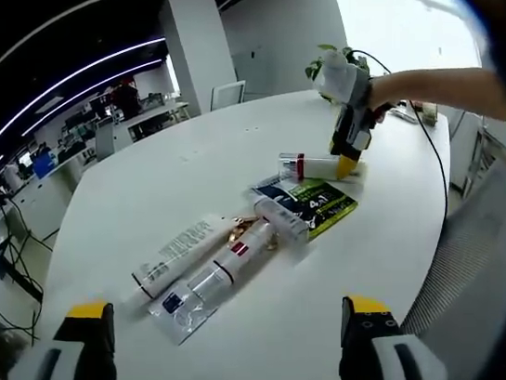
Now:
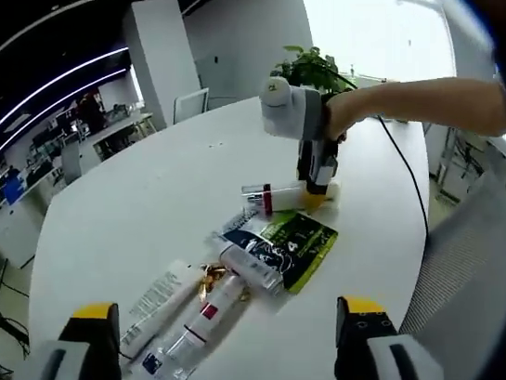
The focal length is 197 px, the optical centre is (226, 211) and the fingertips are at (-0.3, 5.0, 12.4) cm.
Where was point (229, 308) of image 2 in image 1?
[258, 252]
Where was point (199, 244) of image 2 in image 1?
[234, 198]
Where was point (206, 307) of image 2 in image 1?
[238, 246]
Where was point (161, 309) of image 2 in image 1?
[191, 251]
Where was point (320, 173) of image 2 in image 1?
[358, 137]
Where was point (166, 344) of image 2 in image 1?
[191, 283]
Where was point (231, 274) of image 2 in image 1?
[263, 221]
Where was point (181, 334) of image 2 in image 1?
[211, 271]
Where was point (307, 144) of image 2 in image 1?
[349, 113]
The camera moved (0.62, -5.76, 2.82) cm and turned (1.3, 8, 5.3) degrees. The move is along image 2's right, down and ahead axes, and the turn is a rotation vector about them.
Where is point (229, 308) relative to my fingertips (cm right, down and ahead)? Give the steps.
Same point in image 1: (258, 252)
Lens distortion: too large to triangulate
Depth by eye ≈ 19.3 cm
Right of the camera ≈ 0.4 cm
Down from the camera ≈ 10.4 cm
From the fingertips = (right, down, depth) - fingertips = (0.4, 10.4, 19.3) - (-0.3, 5.0, 12.4) = (0.7, 5.4, 6.9) cm
If I closed now, would that point be between the fingertips? no
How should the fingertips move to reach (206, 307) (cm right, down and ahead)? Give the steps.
Same point in image 1: (238, 246)
Lens distortion: too large to triangulate
Depth by eye ≈ 18.9 cm
Right of the camera ≈ -2.1 cm
Down from the camera ≈ 10.1 cm
From the fingertips = (right, down, depth) - fingertips = (-2.1, 10.1, 18.9) - (-0.3, 5.0, 12.4) = (-1.8, 5.1, 6.5) cm
If I closed now, would that point be between the fingertips? no
